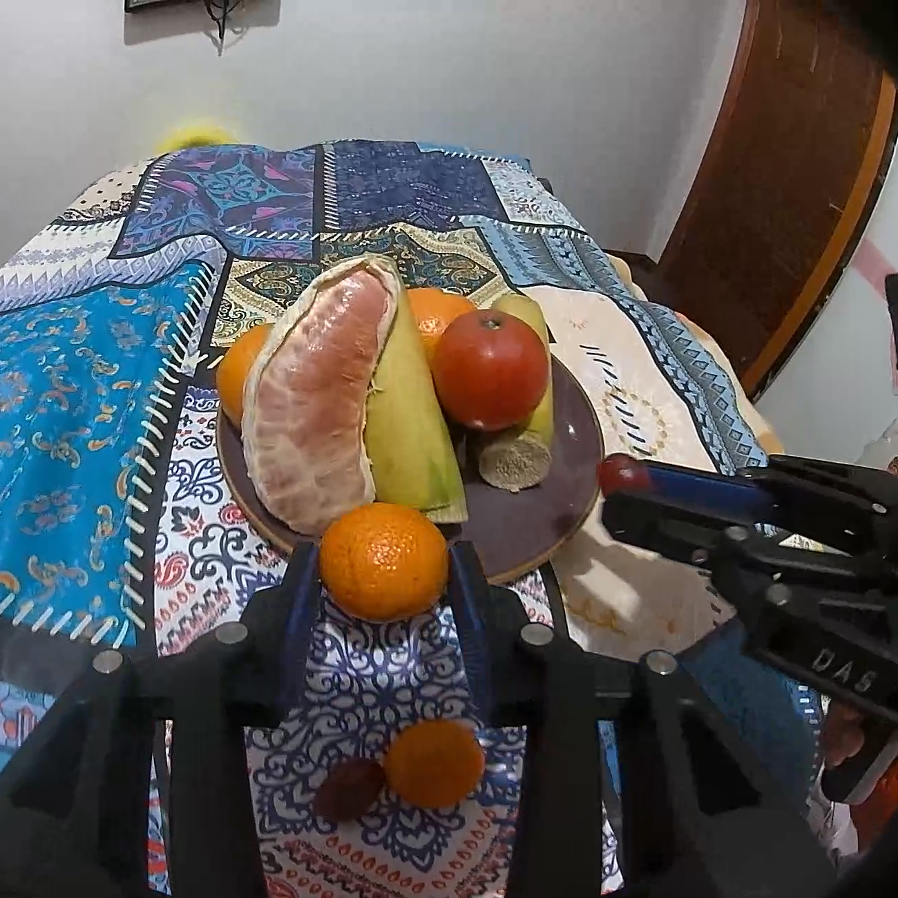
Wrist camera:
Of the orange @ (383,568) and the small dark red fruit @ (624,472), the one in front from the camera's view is the orange.
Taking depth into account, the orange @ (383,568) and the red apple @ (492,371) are 8.3 centimetres apart.
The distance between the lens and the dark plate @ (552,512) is 17.8 centimetres.
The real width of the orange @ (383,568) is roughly 3.5 centimetres.
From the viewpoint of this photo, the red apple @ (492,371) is 14.9 centimetres away.
